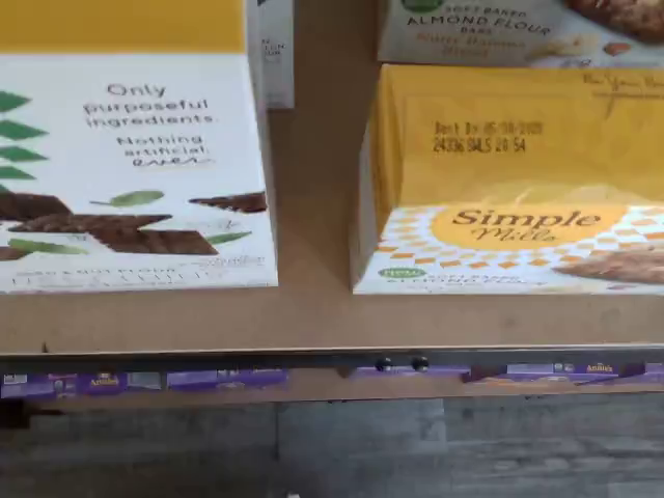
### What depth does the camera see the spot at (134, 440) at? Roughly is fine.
around 38 inches

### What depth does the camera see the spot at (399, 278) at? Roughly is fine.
around 10 inches

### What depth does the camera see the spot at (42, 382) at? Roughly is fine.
around 28 inches

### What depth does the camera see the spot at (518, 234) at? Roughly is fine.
around 8 inches

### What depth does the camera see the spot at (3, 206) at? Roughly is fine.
around 7 inches

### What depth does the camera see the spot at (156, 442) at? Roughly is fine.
around 38 inches

